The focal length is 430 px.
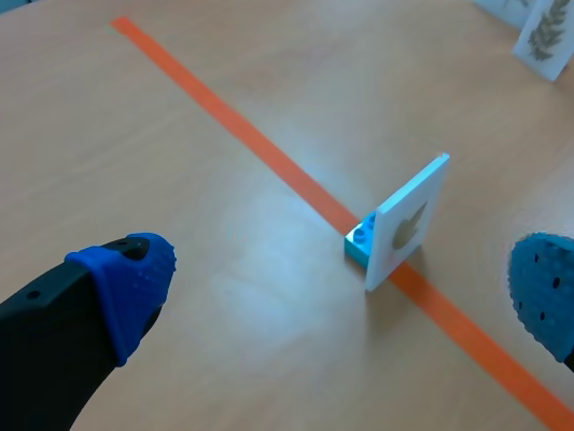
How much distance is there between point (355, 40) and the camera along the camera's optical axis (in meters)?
0.437

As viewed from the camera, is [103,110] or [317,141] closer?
[317,141]

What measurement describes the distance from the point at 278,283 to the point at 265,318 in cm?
2.6

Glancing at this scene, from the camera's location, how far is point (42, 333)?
7.2 cm

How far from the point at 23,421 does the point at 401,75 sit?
0.408m

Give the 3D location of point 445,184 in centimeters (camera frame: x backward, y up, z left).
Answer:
(-33.5, 2.5, -12.7)

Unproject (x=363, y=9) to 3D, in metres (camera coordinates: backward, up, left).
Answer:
(-0.466, 0.226, -0.084)

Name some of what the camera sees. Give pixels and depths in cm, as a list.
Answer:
- card (407, 222): 25.5 cm
- cyan brick (361, 237): 28.9 cm

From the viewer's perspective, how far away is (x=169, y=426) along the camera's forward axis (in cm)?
24.7

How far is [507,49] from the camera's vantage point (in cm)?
42.8

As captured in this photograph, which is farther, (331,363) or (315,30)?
(315,30)

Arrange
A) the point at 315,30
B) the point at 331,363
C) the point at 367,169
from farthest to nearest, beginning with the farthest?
the point at 315,30
the point at 367,169
the point at 331,363

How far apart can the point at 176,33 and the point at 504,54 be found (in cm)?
33.8

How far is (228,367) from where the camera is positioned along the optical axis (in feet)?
0.867

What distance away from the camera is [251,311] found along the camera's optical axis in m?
0.284

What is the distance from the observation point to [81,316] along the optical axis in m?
0.081

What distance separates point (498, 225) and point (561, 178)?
0.079 meters

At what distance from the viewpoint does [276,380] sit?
0.849 feet
